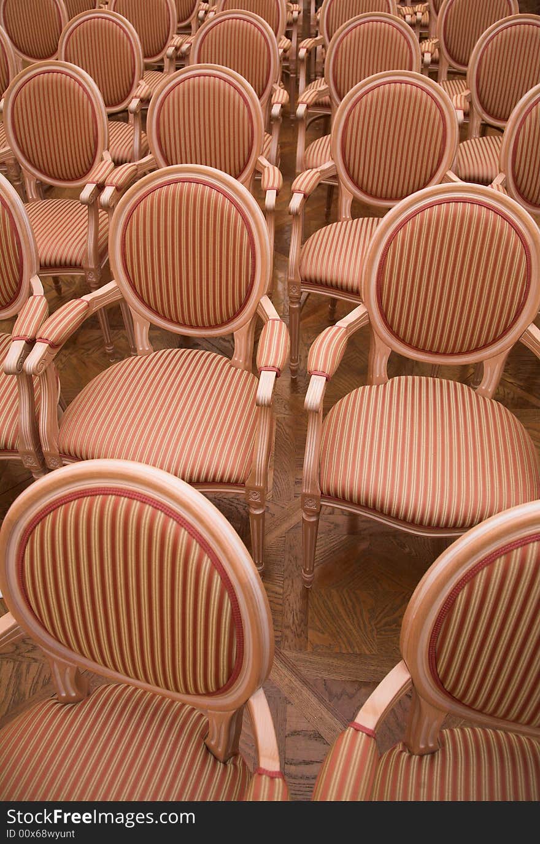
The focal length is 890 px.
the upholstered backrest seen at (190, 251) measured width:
0.47 m.
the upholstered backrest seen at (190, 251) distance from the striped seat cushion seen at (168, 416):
0.45 m.
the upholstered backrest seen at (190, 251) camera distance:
2.40 m.
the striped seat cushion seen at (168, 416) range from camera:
2.34 m.
